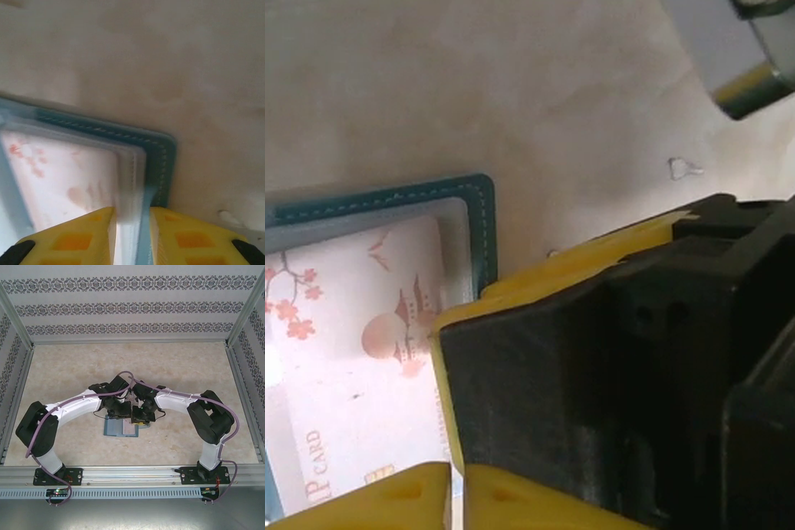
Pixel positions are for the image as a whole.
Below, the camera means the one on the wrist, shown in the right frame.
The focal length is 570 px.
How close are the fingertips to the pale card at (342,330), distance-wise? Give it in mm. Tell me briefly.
The gap from the gripper tips to the pale card at (342,330) is around 60 millimeters.

